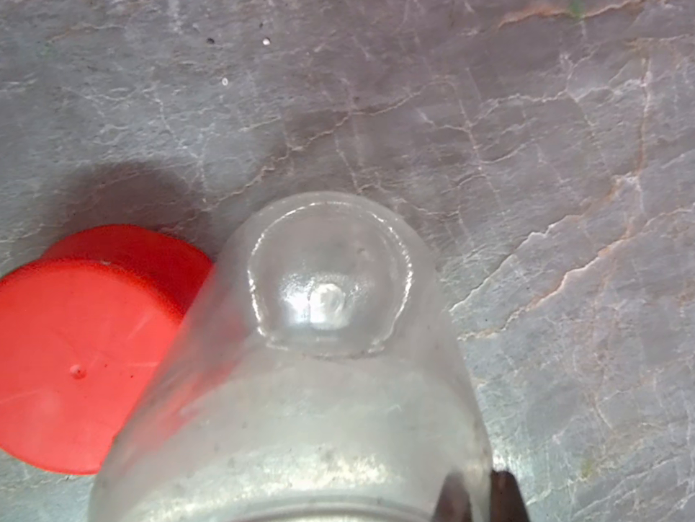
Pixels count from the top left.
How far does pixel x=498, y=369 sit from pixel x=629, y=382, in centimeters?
It comes to 5.9 centimeters.
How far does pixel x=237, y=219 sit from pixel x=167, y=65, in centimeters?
It comes to 5.2 centimeters.
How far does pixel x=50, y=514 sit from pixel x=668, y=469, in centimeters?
It comes to 24.8 centimeters.
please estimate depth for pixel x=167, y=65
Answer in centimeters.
About 18.0 centimeters.
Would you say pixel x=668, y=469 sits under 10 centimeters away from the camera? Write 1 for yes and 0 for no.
0
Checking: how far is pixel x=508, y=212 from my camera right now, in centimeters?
Around 18.0 centimeters.
